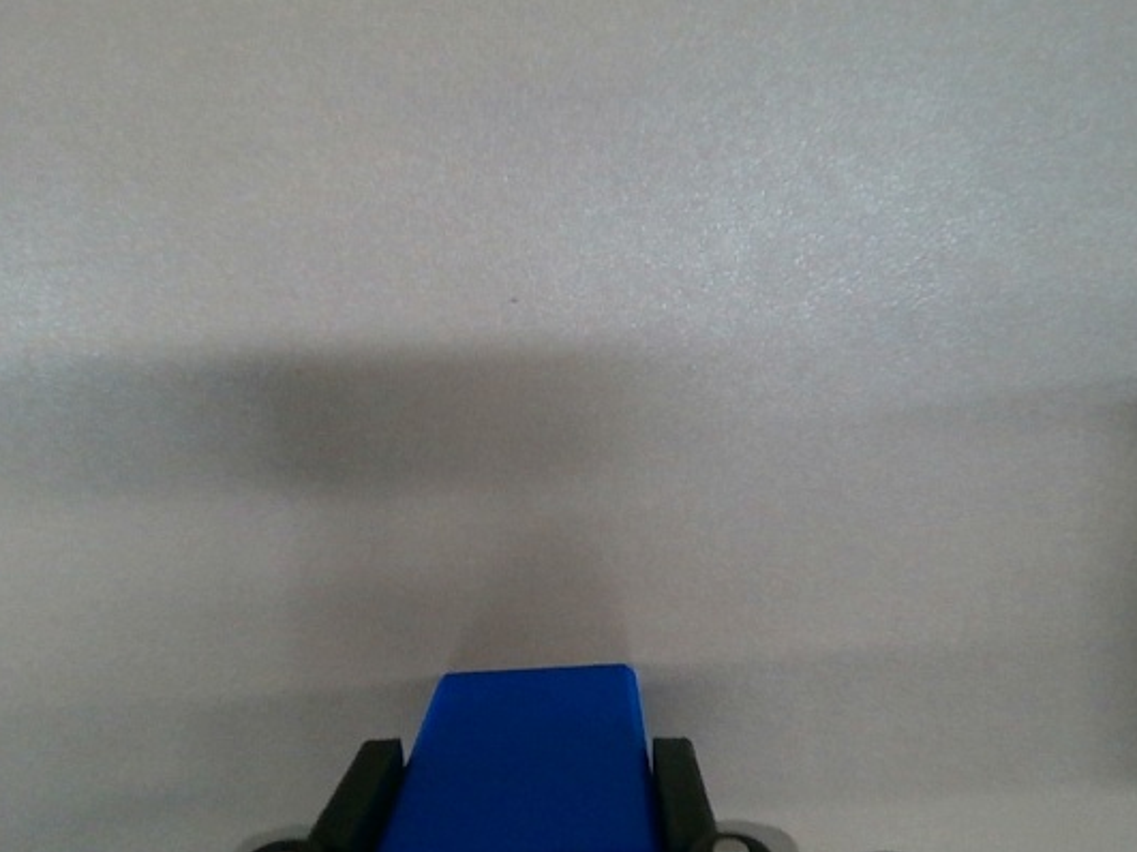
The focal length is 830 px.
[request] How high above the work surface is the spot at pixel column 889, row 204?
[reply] 0.0 centimetres.
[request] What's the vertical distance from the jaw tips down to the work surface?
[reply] 3.3 centimetres.
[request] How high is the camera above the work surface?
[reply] 17.4 centimetres.
